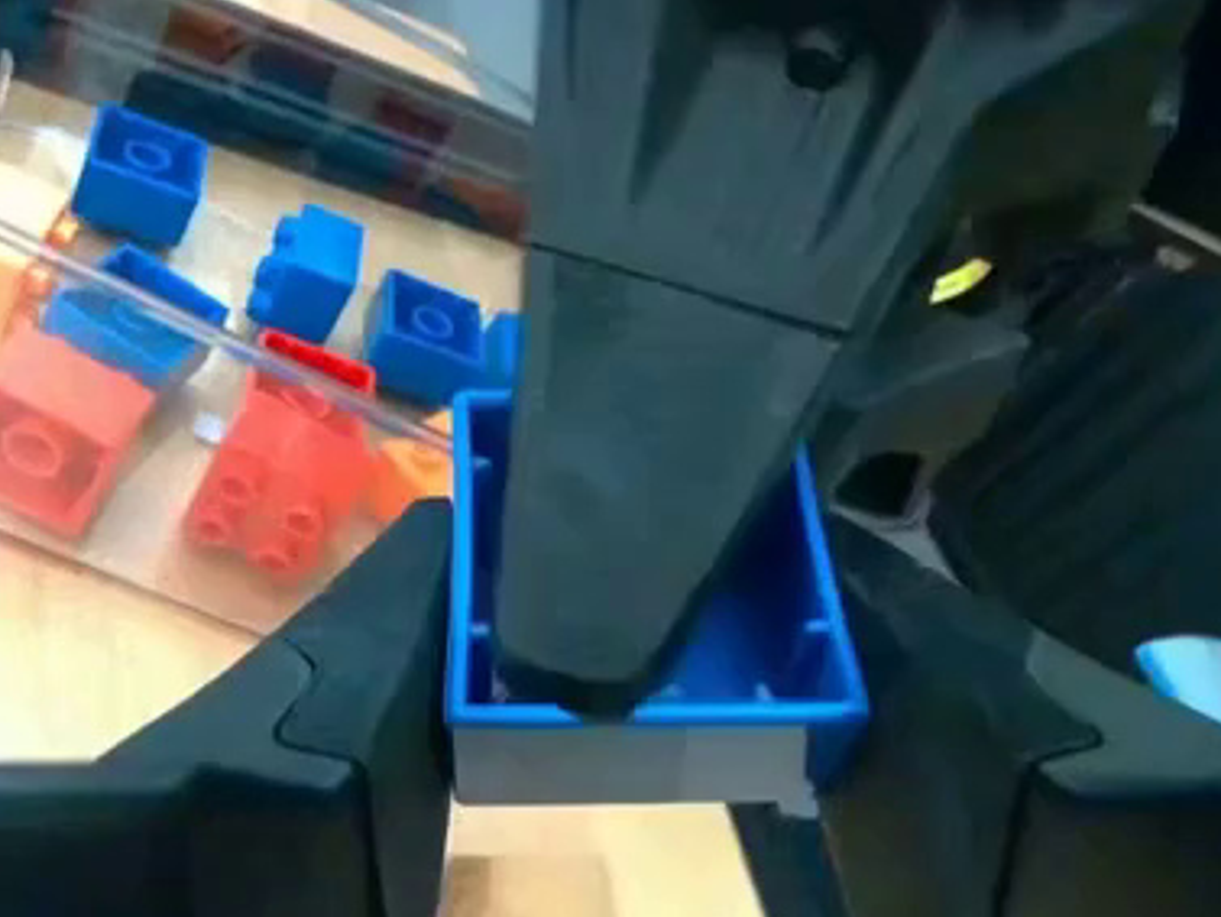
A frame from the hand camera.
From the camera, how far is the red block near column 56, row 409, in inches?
8.6 in
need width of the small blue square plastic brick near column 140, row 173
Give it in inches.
1.2 in
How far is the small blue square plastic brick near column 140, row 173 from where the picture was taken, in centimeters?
27.4 cm
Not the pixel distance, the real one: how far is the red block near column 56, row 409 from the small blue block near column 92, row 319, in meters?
0.020 m
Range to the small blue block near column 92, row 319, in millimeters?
217 mm
